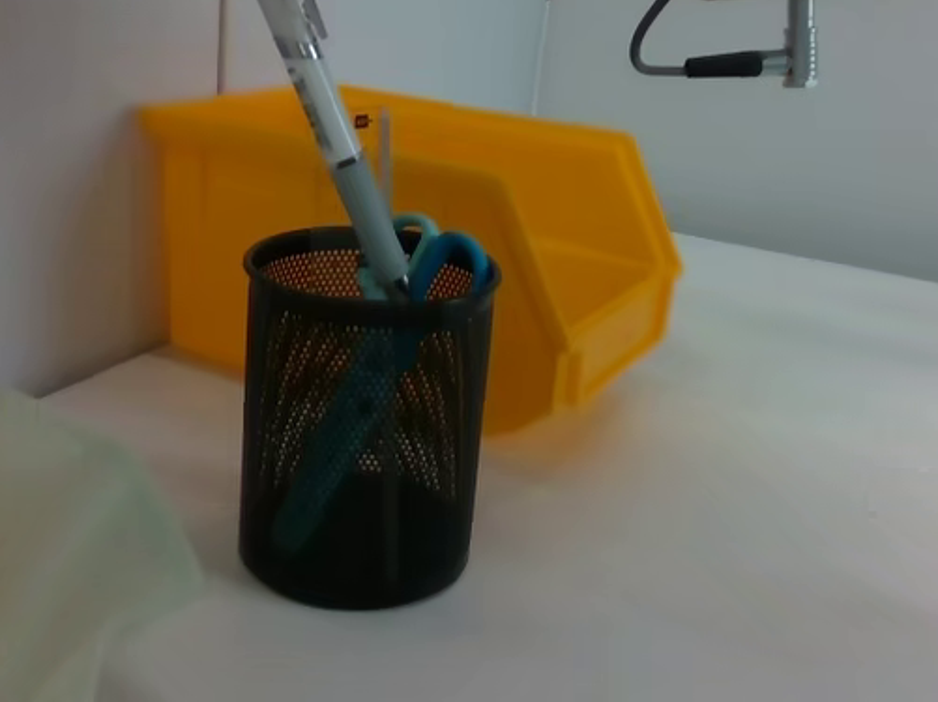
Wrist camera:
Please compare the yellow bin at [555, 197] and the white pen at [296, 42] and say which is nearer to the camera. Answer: The white pen
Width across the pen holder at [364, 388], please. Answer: ~76 mm
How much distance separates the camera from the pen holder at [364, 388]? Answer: ~340 mm
